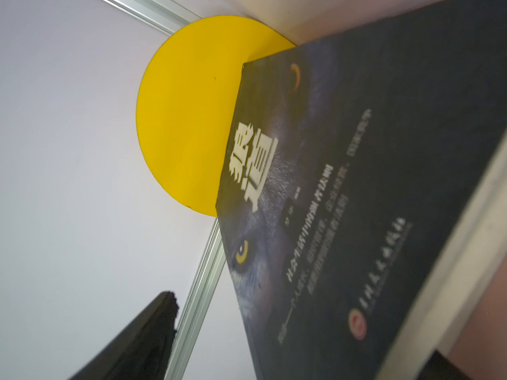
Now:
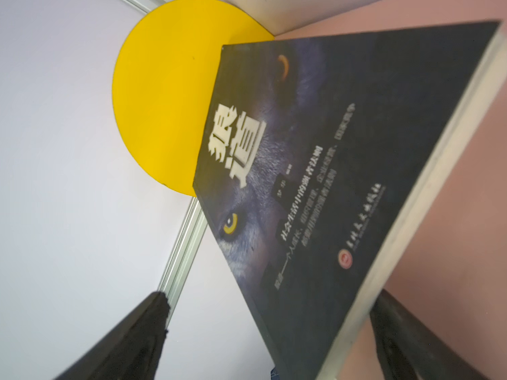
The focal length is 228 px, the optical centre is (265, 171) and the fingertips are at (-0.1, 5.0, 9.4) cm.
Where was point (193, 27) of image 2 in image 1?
[215, 46]
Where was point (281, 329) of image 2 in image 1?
out of view
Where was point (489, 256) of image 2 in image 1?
out of view
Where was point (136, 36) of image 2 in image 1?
[159, 59]
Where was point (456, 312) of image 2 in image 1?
out of view
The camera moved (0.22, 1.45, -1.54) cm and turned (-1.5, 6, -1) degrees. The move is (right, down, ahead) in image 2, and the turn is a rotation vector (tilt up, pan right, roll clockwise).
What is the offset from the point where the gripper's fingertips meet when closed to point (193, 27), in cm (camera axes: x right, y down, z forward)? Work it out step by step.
Same point in image 1: (215, 46)
Lens distortion: small
With the camera's turn undone = (215, 46) rotated by (1.5, -6, 1) degrees = (191, 33)
Shift in y = 33 − 27 = 6 px, too small to triangulate
Depth by eye ≈ 22.8 cm
Right of the camera ≈ -7.2 cm
Down from the camera ≈ -13.5 cm
Offset = (right, down, depth) − fingertips = (-7.2, -13.5, 22.8) − (-0.1, 5.0, 9.4) = (-7.1, -18.5, 13.4) cm
Would the fingertips close on that exact spot? no
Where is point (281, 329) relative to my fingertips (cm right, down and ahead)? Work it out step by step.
Same point in image 1: out of view, so can't triangulate
Depth by eye ≈ 9.9 cm
Right of the camera ≈ 0.7 cm
Down from the camera ≈ 6.5 cm
Offset = (right, down, depth) − fingertips = (0.7, 6.5, 9.9) − (-0.1, 5.0, 9.4) = (0.8, 1.5, 0.5) cm
Would the fingertips close on that exact spot? maybe
